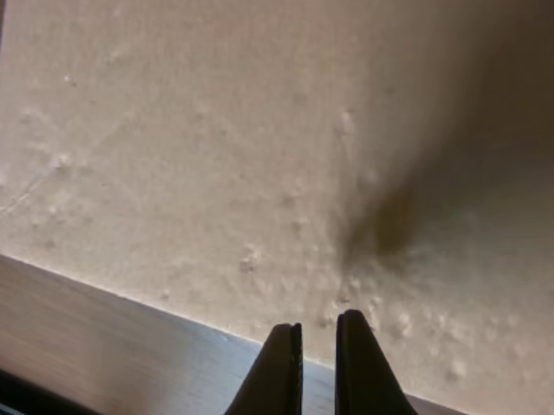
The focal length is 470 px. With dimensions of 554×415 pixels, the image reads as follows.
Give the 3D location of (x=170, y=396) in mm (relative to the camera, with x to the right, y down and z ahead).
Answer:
(-74, 133, 339)

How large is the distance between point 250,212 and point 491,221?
0.199 ft

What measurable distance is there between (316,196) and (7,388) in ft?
1.255

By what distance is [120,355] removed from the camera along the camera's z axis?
0.336 metres

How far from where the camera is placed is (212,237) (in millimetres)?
132

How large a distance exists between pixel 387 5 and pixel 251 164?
0.051m

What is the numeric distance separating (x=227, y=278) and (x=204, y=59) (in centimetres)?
6.0

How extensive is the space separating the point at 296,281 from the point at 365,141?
4.3 centimetres

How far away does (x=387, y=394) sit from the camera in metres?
0.063

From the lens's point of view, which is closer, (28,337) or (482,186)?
(482,186)

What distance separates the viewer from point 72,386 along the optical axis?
0.366 m

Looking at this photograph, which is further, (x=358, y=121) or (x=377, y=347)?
(x=358, y=121)

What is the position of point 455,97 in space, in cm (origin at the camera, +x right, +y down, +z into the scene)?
(4.0, -2.5, 10.3)

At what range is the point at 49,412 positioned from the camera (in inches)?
15.21

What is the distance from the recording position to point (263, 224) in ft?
0.414

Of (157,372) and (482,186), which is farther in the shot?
(157,372)

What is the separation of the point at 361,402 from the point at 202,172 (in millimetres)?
79

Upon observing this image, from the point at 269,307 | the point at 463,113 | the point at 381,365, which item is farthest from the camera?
the point at 269,307

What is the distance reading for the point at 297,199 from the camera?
0.122 metres

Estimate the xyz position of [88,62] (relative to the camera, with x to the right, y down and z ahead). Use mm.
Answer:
(-50, -39, 126)

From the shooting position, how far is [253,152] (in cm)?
12.1

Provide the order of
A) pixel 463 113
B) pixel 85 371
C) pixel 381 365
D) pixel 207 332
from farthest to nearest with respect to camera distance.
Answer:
1. pixel 85 371
2. pixel 207 332
3. pixel 463 113
4. pixel 381 365

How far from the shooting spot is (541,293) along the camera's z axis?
10.9cm
